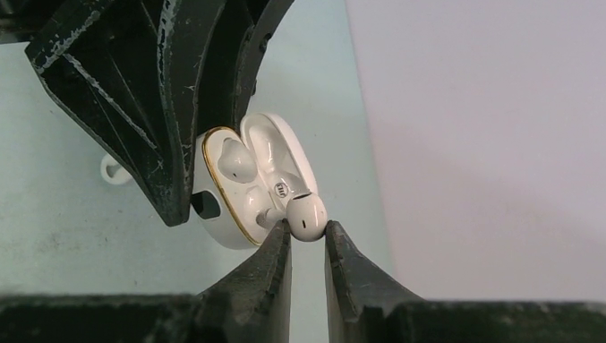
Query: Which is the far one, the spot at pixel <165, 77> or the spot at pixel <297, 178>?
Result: the spot at pixel <297, 178>
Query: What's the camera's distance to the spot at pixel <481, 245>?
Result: around 663 mm
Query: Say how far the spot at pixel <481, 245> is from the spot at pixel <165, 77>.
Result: around 666 mm
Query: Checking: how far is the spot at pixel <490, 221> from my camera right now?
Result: around 656 mm
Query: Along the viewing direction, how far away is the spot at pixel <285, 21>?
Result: around 610 mm
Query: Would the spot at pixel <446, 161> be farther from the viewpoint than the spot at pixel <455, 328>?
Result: yes
